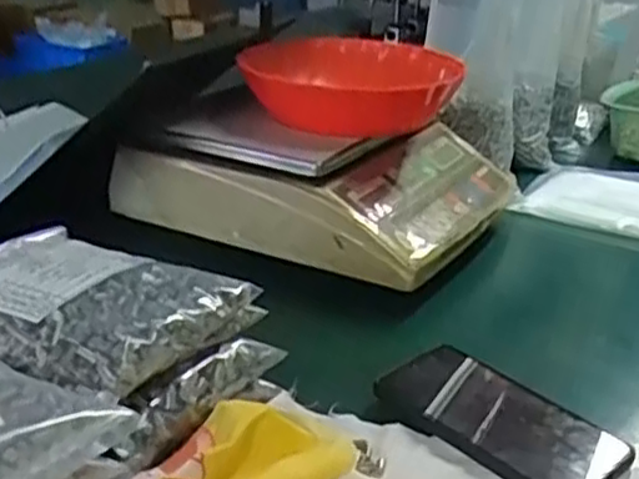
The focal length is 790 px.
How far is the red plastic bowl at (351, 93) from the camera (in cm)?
76.2
